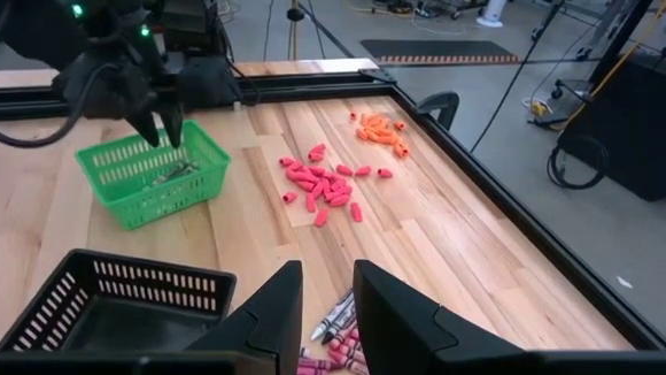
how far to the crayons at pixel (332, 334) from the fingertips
Roughly 261 mm.

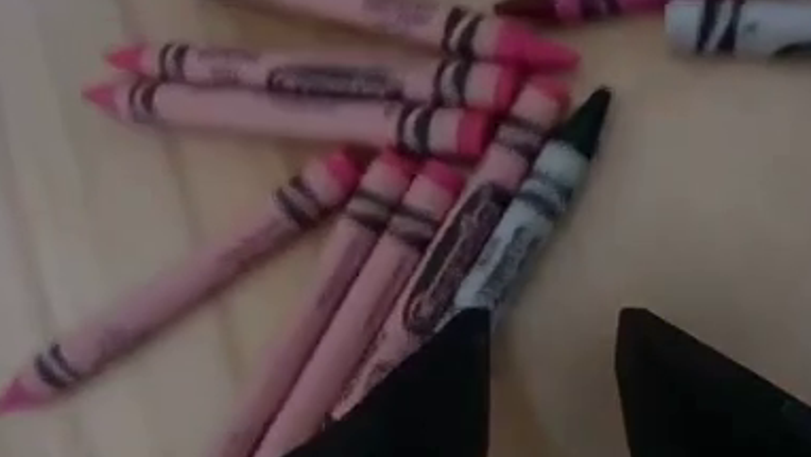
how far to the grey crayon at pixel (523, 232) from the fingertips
Roughly 19 mm.

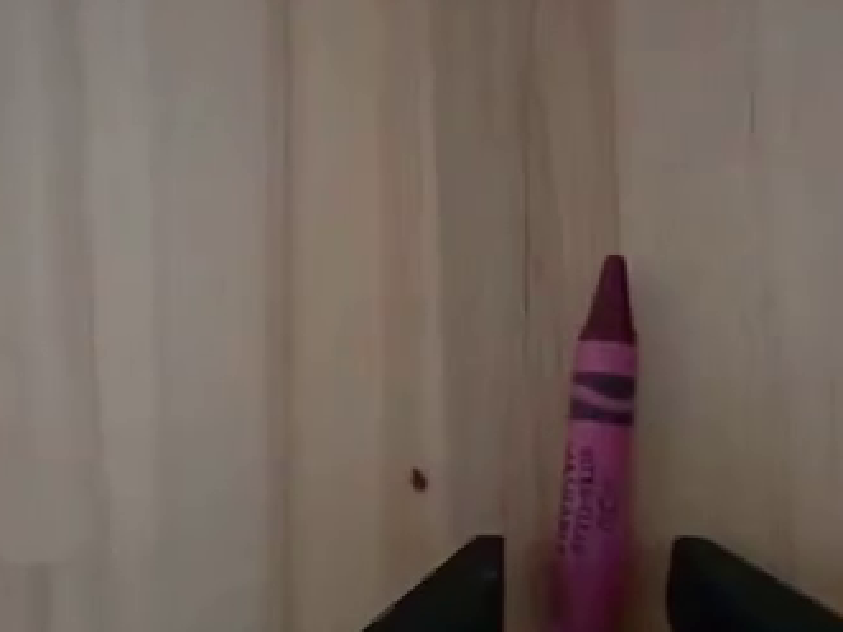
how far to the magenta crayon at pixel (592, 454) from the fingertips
Roughly 17 mm.

